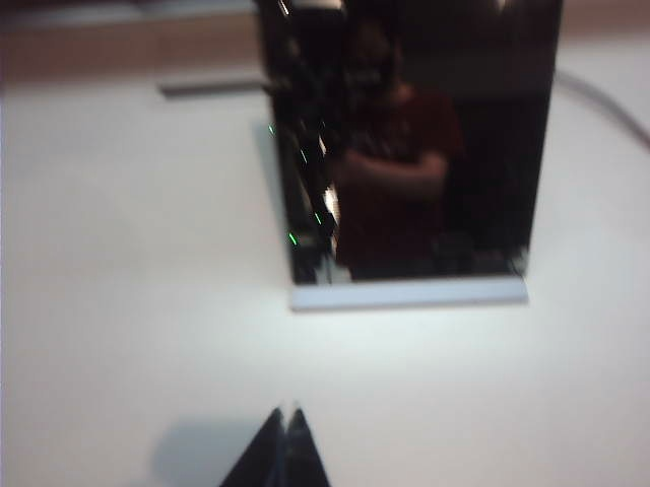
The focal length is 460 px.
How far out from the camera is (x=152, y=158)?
18.15 inches

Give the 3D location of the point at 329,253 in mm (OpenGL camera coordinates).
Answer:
(-2, -6, -374)

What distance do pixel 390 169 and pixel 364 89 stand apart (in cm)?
6.2

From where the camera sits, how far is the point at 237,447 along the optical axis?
0.34 m

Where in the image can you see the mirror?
(406, 152)

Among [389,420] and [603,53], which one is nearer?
[389,420]

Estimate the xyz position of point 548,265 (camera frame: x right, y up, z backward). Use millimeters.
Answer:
(185, -17, -394)

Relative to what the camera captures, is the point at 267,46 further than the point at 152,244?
No

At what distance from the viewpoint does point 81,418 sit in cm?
35.0

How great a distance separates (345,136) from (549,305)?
21.6 centimetres

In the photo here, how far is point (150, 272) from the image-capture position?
40.5cm

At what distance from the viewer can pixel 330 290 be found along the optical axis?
0.38 meters

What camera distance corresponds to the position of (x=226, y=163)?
1.492ft

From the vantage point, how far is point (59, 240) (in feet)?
1.39

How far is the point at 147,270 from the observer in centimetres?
40.6

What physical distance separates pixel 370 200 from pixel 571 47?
334 mm

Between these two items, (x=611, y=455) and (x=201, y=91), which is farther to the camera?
(x=201, y=91)

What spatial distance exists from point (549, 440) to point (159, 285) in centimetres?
33.0
